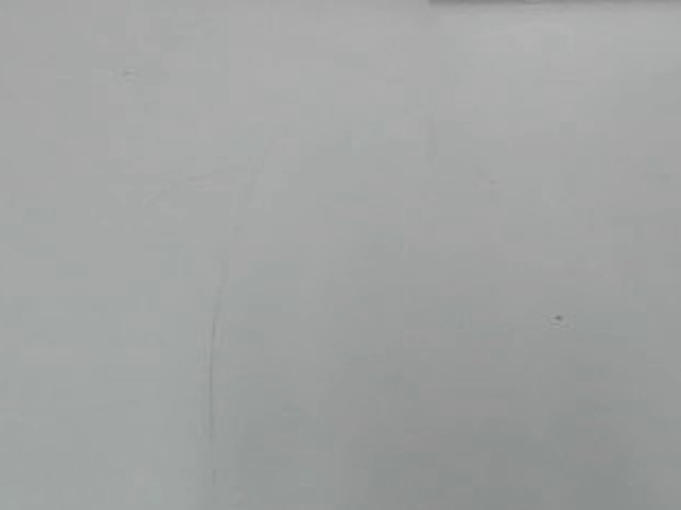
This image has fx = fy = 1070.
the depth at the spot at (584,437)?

It's about 38.7 centimetres away.

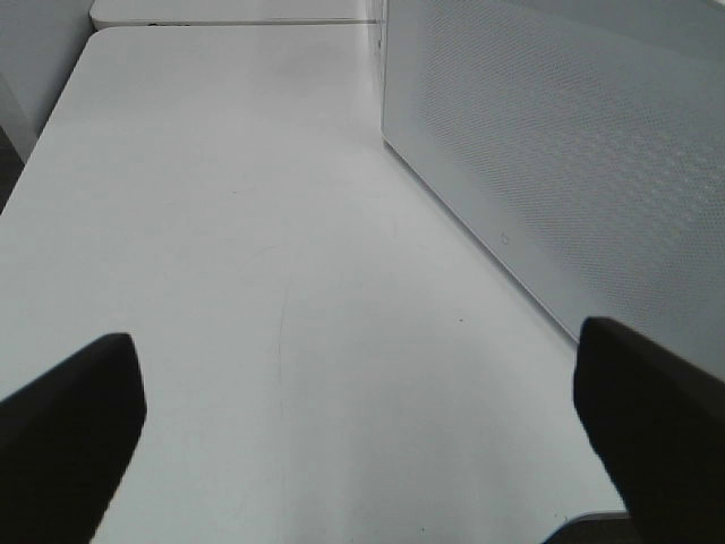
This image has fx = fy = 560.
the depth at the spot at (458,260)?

It's about 45.3 centimetres away.

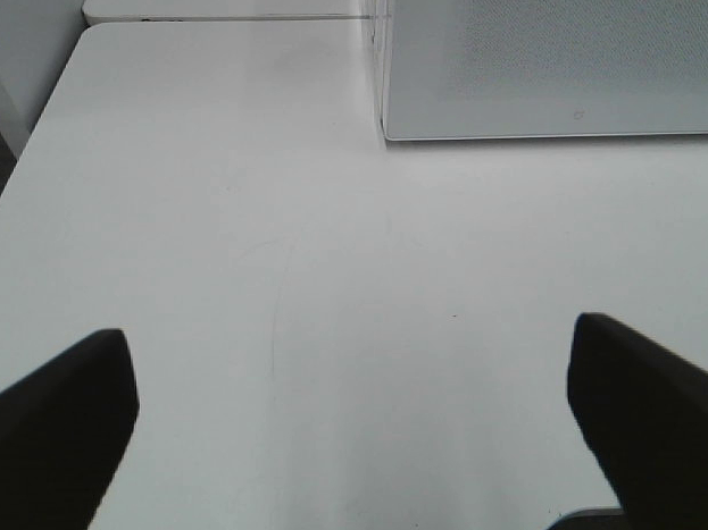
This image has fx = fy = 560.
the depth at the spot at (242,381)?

It's about 38.9 centimetres away.

